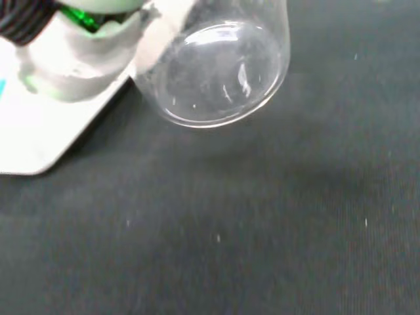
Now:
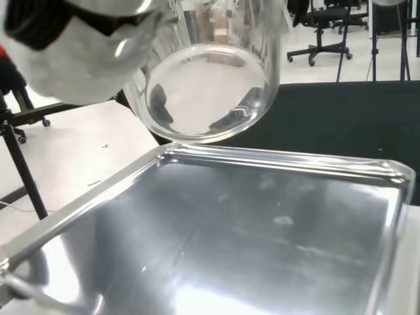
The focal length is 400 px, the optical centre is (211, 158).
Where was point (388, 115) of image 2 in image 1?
out of view
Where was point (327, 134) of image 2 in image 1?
out of view
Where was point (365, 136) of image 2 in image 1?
out of view
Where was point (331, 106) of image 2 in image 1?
out of view
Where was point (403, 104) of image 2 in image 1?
out of view
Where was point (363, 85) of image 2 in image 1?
out of view
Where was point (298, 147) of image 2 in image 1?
out of view
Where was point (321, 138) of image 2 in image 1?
out of view
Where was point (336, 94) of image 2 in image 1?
out of view
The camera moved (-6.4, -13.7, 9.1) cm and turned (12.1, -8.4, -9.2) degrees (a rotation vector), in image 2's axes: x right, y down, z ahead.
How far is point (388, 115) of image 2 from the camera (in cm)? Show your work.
Match in image 1: out of view, so can't triangulate
Depth ≈ 50.3 cm
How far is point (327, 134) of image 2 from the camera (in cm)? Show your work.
Match in image 1: out of view, so can't triangulate
Depth ≈ 47.6 cm
